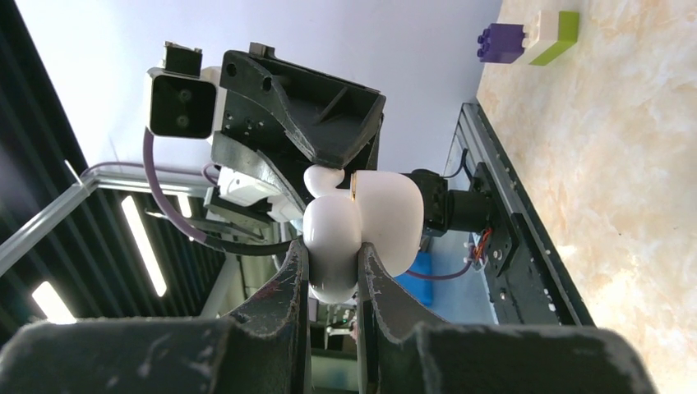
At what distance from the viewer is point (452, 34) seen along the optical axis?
0.671 metres

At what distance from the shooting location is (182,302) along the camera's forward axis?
12.925 feet

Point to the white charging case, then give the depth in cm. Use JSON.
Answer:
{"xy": [378, 222], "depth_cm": 13.2}

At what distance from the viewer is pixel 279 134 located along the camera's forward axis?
230 millimetres

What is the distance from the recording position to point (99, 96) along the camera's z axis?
819 mm

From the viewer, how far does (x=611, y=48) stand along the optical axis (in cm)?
30.4

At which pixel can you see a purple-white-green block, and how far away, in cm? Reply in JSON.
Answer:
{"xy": [530, 38], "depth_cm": 37.2}

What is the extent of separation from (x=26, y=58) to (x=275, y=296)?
2.863 m

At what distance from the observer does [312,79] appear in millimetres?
206

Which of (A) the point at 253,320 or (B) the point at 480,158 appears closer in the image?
(A) the point at 253,320

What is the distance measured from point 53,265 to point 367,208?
321.6cm

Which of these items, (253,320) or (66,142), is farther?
(66,142)

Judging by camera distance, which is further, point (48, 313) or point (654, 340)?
point (48, 313)

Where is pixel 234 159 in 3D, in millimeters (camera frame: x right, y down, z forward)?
(-72, -25, 224)

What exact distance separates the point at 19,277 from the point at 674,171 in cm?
318.3

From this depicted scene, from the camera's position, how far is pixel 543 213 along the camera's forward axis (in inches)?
15.56

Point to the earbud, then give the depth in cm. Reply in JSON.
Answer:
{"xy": [322, 178], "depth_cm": 14.5}

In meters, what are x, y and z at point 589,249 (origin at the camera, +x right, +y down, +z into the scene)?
(0.212, 0.044, 0.310)

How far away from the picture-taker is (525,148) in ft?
1.481

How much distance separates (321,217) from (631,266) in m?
0.261
